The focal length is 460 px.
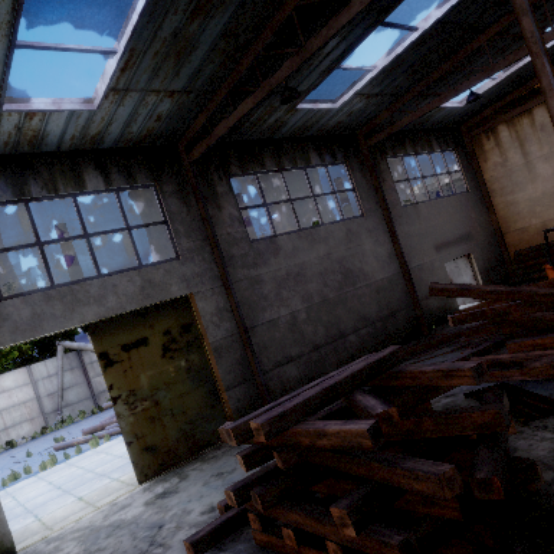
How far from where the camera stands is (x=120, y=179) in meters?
11.2

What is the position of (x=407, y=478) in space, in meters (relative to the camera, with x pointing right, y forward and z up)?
(1.24, 4.54, -1.96)

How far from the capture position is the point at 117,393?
1001 centimetres

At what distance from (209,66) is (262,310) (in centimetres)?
632

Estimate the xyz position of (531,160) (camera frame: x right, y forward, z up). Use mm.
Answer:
(10736, 22050, 4922)

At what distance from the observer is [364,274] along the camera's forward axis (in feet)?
54.1

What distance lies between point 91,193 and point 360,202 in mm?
9930

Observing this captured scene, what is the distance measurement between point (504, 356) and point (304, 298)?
5703mm

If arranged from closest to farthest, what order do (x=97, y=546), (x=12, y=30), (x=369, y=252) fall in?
(x=12, y=30) < (x=97, y=546) < (x=369, y=252)

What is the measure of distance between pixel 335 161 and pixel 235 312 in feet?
24.4

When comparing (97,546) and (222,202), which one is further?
(222,202)

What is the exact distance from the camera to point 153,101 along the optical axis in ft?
33.6

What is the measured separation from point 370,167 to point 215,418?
438 inches

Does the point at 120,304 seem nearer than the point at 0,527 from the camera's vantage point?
No

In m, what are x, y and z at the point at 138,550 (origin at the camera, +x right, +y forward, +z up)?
(-2.21, 6.80, -4.35)

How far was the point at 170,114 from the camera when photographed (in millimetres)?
11054

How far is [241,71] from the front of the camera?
34.1 ft

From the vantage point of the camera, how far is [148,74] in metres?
9.29

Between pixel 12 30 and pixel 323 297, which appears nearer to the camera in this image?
pixel 12 30

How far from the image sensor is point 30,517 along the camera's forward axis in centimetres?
1004

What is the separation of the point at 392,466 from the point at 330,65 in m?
10.5

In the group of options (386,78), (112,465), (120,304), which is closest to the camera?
(120,304)

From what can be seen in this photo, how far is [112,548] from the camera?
7072 millimetres
